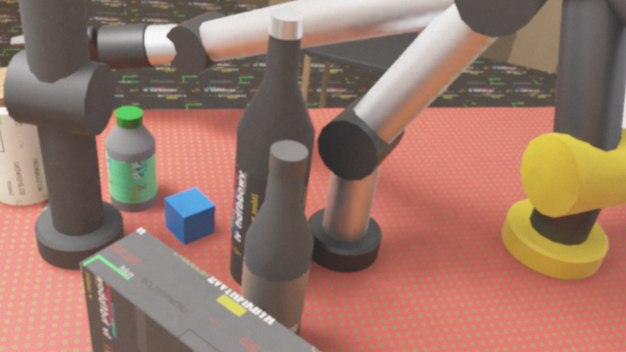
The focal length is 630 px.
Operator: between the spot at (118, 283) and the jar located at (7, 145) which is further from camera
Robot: The jar located at (7, 145)
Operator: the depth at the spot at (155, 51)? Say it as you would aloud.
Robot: Eighty-five centimetres
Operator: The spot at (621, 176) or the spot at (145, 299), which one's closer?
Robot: The spot at (145, 299)
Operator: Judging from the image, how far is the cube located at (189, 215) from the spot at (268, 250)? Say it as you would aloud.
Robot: Twenty-two centimetres
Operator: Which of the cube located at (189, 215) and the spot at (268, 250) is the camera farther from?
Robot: The cube located at (189, 215)
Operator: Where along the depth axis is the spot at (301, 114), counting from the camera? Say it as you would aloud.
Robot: Fifty-nine centimetres
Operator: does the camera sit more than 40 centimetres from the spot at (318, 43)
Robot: Yes
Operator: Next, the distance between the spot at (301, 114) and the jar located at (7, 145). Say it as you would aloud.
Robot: Thirty-five centimetres
